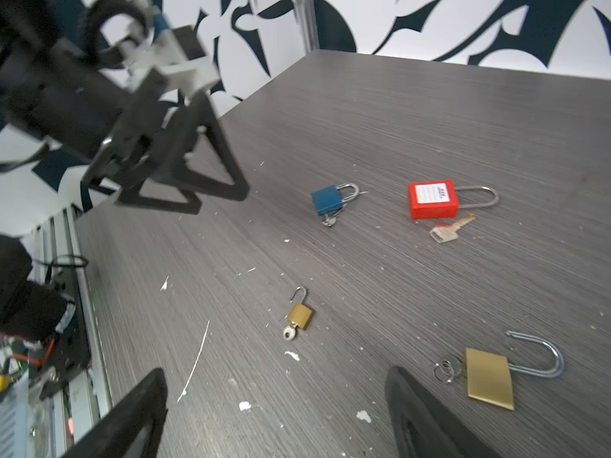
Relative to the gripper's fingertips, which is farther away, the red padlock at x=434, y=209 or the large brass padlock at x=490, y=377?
The red padlock.
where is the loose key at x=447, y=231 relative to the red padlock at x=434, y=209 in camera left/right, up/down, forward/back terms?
Right by 0.4 inches, down by 0.9 inches, back by 0.2 inches.
